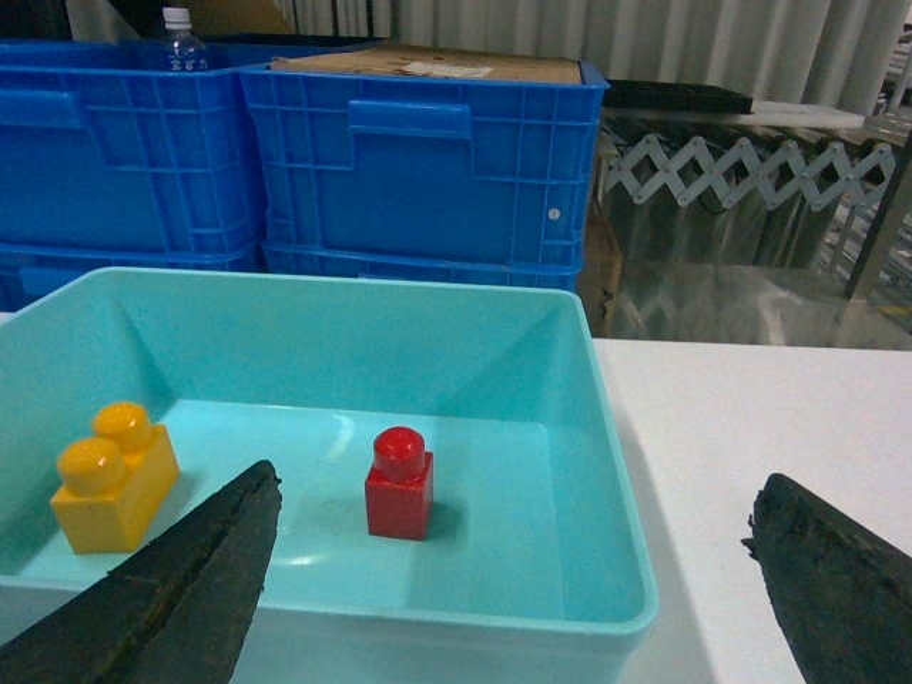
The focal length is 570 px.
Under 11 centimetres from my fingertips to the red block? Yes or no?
no

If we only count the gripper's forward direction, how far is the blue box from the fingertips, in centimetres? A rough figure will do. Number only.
9

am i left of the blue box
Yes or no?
yes

